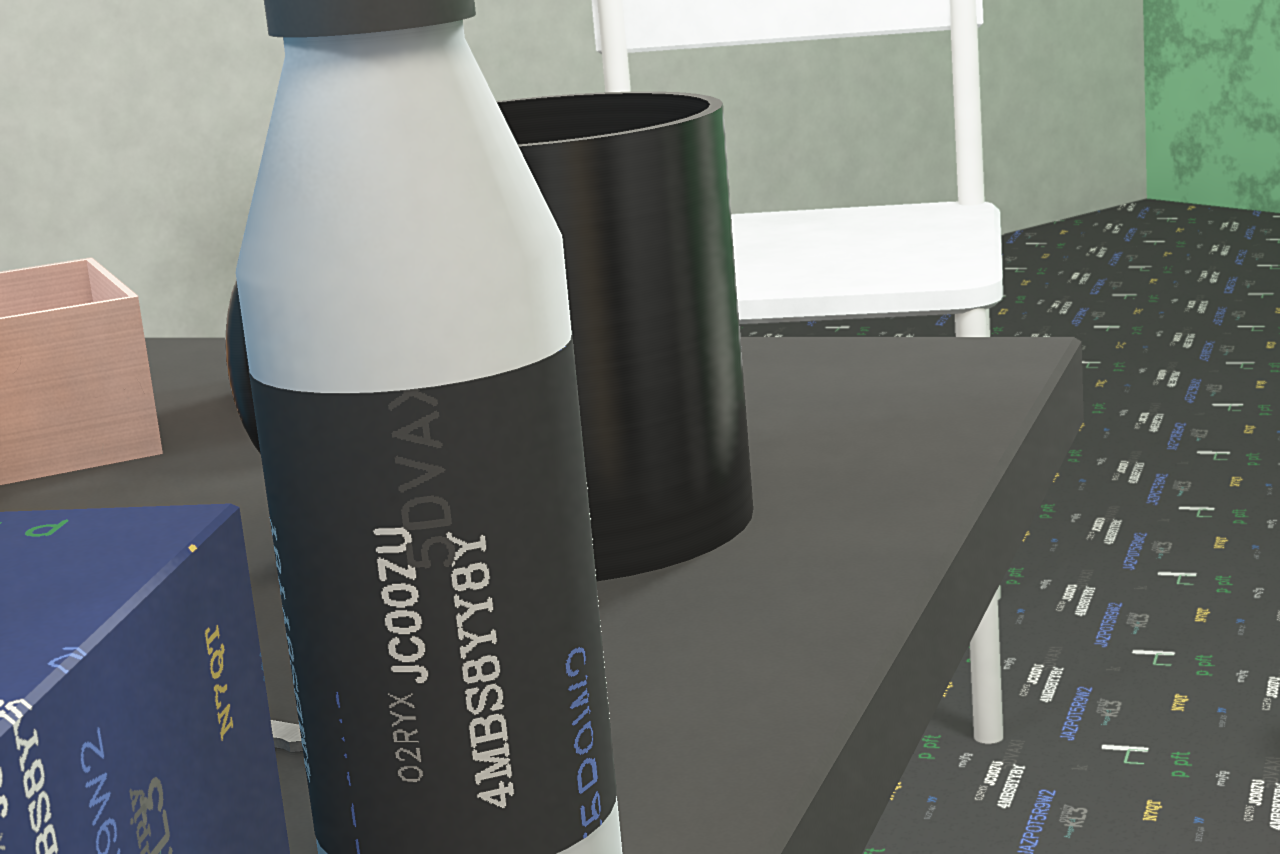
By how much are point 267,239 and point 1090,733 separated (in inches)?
71.69

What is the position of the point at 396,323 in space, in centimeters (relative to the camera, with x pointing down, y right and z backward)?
(-1.4, -3.4, -28.7)

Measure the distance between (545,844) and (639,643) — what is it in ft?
0.41

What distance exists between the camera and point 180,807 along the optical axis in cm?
24.6

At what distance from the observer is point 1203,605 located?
2307mm

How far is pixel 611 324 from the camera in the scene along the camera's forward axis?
1.505ft

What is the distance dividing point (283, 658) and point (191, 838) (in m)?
0.20

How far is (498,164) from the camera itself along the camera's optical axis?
29.5 centimetres

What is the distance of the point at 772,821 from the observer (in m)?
0.35

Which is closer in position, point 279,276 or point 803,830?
point 279,276

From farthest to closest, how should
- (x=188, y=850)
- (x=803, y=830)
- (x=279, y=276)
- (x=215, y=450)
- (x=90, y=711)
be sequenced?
(x=215, y=450), (x=803, y=830), (x=279, y=276), (x=188, y=850), (x=90, y=711)

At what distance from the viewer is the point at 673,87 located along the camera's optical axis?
12.592 feet

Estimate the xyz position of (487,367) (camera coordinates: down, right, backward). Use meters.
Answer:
(-0.008, -0.022, -0.292)

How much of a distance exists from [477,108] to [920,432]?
11.47 inches

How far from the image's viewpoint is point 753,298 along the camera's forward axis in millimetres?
1920

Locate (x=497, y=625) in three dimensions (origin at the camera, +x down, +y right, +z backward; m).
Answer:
(0.029, -0.021, -0.301)

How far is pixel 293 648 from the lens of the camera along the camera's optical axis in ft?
1.03

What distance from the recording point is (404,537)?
295mm

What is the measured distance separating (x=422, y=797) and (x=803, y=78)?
379.7cm

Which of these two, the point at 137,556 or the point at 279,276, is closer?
the point at 137,556

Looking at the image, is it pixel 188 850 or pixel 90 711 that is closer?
pixel 90 711

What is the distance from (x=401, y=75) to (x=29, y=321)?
330 millimetres

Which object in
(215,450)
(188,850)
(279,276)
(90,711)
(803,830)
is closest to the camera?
(90,711)
